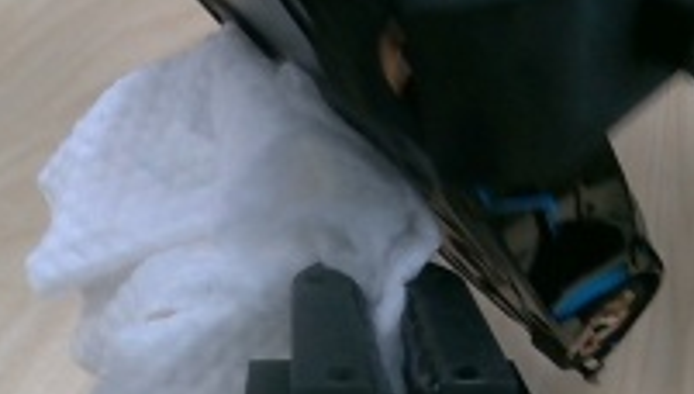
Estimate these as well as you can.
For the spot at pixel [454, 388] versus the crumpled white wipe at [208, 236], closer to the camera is the spot at pixel [454, 388].
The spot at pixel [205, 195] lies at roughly 4 in from the camera.
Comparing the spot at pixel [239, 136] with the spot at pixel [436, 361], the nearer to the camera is the spot at pixel [436, 361].
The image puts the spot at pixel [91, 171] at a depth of 5 in.
